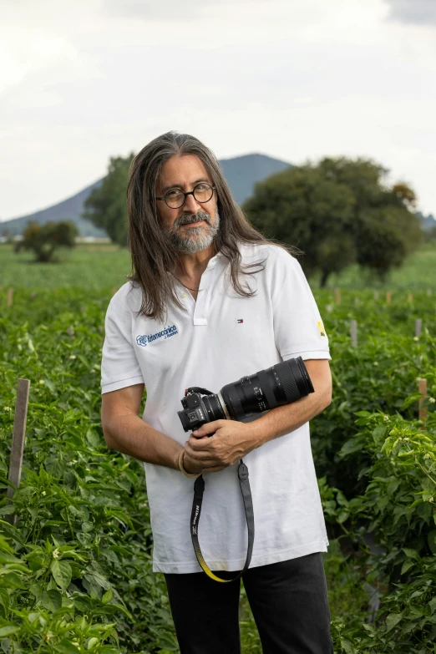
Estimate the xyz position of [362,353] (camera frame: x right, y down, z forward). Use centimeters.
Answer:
(108, 20, 638)

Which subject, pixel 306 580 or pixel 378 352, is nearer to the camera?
pixel 306 580

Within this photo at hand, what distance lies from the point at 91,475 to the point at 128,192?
1.18 meters

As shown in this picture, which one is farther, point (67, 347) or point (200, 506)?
point (67, 347)

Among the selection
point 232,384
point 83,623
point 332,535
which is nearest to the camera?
point 83,623

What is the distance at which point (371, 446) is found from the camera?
13.8 ft

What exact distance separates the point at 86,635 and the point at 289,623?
819 millimetres

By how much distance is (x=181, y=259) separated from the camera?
9.75 feet

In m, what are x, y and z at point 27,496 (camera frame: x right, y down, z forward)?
(-0.65, 0.58, 2.93)

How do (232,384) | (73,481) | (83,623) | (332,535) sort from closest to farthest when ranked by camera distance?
(83,623) < (232,384) < (73,481) < (332,535)

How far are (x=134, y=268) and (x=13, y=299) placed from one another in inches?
500

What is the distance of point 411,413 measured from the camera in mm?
5277

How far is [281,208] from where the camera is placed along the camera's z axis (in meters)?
43.2

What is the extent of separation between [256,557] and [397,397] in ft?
11.0

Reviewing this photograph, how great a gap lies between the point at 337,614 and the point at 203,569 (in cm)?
236

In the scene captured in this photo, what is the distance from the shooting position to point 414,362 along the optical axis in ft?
18.8

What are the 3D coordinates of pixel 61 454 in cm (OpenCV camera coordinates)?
(-60, 49, 327)

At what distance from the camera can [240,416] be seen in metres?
2.60

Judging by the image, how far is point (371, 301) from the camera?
15.8 metres

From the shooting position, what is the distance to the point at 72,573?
2516 mm

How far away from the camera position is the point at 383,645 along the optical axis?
3.46 metres

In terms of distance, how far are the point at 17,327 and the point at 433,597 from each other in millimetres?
4555

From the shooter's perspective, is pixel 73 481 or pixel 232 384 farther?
pixel 73 481
